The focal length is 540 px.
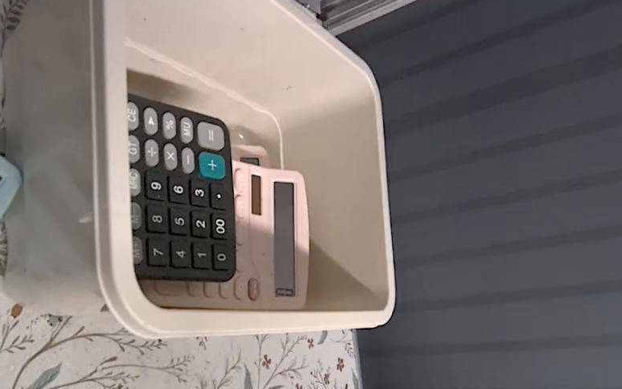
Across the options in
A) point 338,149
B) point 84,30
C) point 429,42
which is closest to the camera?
point 84,30

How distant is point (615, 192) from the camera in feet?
1.978

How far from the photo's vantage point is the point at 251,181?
46.5 centimetres

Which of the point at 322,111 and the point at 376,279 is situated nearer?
the point at 376,279

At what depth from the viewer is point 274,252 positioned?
463 millimetres

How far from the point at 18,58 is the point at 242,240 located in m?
0.194

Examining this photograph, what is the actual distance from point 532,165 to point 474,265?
0.130m

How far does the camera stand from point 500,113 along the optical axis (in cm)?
67.8

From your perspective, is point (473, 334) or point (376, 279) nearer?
point (376, 279)

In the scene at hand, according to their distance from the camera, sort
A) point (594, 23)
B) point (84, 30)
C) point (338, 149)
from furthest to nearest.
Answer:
point (594, 23)
point (338, 149)
point (84, 30)

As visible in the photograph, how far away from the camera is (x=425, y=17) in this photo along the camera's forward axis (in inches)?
29.23

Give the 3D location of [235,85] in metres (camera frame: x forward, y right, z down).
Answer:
(0.478, -0.065, -0.084)

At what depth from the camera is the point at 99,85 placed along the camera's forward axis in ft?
0.825

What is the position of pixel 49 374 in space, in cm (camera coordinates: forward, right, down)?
(33.8, -17.2, 11.2)

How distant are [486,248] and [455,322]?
97 mm

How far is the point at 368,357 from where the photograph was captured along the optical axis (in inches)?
29.69

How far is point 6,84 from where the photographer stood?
0.353 m

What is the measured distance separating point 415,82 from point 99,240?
22.72 inches

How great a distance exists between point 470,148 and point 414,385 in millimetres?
303

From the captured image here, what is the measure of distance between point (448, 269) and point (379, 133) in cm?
28.1

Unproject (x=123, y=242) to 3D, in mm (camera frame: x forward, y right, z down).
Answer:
(238, -84, 21)

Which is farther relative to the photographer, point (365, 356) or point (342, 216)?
point (365, 356)

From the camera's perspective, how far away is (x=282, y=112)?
0.525m
